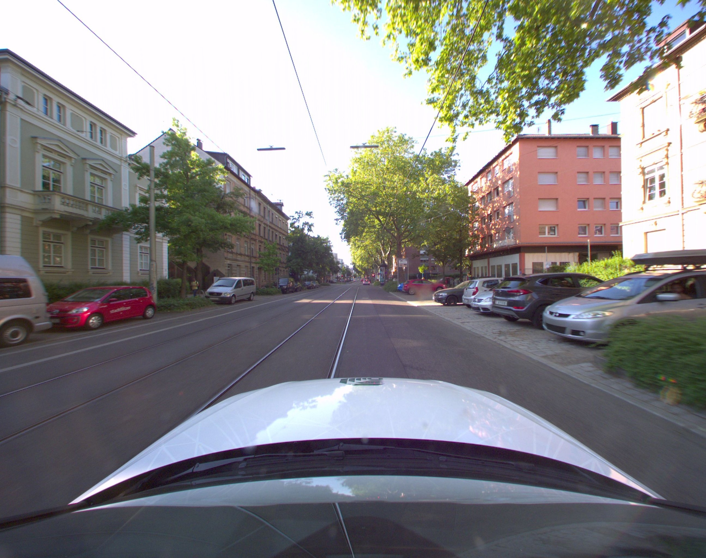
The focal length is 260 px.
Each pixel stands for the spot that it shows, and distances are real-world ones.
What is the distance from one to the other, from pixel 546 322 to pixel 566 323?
0.60 m

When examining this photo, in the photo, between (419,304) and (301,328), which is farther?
(419,304)

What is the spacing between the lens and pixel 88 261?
1529cm

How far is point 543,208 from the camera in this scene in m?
28.6

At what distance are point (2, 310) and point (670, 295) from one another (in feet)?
52.3

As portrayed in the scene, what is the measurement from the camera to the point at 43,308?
7.66 meters

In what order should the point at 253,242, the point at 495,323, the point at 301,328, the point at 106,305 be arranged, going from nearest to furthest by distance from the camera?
the point at 301,328 < the point at 495,323 < the point at 106,305 < the point at 253,242

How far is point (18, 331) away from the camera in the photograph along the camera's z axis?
703 cm

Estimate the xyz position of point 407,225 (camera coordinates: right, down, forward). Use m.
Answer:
(6.00, -6.30, 32.23)

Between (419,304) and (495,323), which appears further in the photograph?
(419,304)

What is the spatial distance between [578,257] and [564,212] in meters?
5.05

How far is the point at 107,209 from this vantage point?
15.5 m

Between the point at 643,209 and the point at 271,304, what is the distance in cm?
2370

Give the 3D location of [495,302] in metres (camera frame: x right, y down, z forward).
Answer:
(4.52, 0.80, 8.67)

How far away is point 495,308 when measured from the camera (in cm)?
888

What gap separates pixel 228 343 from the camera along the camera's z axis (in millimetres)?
6490

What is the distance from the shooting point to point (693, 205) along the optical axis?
13.3 meters

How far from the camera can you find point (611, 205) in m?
30.1

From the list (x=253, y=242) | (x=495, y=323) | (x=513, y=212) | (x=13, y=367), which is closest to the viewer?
(x=13, y=367)

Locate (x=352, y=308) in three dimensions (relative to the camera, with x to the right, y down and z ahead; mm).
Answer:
(-304, 1648, 14169)

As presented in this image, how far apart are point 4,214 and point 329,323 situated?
15.6 m

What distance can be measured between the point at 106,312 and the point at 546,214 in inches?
1408

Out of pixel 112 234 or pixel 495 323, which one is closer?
pixel 495 323
